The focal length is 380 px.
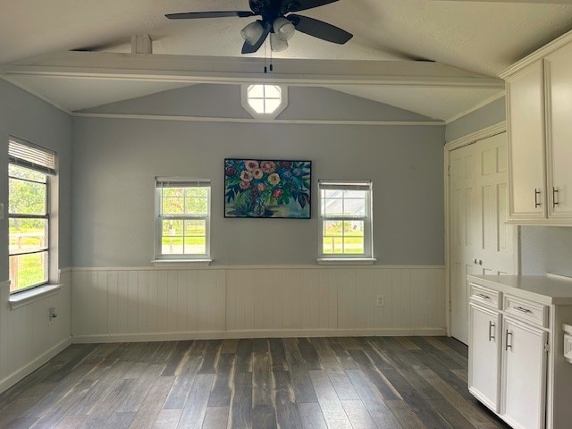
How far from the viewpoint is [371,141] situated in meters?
4.46

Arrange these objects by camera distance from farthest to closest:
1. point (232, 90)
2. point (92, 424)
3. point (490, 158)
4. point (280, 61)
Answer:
point (232, 90)
point (490, 158)
point (280, 61)
point (92, 424)

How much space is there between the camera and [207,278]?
4293 millimetres

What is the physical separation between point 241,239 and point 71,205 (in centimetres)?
190

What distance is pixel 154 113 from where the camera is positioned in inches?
168

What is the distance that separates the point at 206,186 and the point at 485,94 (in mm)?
3005

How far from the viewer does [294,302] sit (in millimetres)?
4387

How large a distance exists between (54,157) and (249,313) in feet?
8.61

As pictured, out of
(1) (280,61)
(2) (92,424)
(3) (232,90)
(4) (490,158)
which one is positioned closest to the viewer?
(2) (92,424)

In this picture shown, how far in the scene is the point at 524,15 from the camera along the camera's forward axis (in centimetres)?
238

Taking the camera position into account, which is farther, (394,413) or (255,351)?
(255,351)

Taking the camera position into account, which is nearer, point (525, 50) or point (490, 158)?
point (525, 50)

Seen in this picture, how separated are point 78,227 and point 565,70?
14.9 ft

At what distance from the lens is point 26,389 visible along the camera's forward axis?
10.00 feet

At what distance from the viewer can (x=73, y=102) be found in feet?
12.9

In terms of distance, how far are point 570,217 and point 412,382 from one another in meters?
1.78

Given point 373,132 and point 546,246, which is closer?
point 546,246

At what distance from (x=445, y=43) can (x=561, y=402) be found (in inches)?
98.4

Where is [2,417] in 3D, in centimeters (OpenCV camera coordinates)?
(-195, 140, 261)

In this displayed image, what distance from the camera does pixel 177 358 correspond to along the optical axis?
147 inches

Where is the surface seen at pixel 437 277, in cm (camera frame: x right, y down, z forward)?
(179, 74, 448)

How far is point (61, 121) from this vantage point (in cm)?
395

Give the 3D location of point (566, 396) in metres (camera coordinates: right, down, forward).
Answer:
(1.55, 1.01, 2.11)
